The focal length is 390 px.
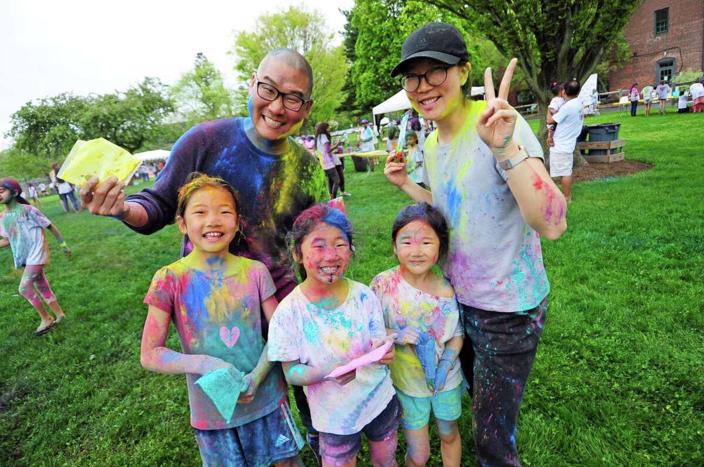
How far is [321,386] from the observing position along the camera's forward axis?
5.86 ft

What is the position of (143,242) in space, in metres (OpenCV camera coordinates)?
(-4.73, 0.21, 8.73)

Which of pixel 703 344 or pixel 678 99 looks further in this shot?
pixel 678 99

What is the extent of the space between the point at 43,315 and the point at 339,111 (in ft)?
128

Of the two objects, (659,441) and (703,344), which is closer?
(659,441)

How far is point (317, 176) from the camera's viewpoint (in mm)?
2168

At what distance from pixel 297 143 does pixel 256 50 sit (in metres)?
29.6

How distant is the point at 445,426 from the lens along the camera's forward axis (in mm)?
2018

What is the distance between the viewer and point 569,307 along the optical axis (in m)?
3.71

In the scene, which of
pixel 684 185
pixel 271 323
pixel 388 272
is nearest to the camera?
pixel 271 323

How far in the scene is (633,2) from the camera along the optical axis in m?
7.12

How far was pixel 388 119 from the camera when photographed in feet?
78.5

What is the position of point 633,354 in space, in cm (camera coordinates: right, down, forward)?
(221, 95, 302)

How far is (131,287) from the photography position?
5.91 meters

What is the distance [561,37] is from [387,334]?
347 inches

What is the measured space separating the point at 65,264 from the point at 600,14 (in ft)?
37.6

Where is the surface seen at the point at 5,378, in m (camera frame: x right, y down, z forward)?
(-3.52, 1.47, 3.91)

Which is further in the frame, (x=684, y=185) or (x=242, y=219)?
(x=684, y=185)

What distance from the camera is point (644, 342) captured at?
3.11m

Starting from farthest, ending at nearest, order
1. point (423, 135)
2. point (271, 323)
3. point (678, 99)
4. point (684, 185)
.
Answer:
point (678, 99), point (423, 135), point (684, 185), point (271, 323)

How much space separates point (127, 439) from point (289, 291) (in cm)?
201

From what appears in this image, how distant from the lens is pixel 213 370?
5.11 ft

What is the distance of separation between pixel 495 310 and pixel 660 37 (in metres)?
36.2
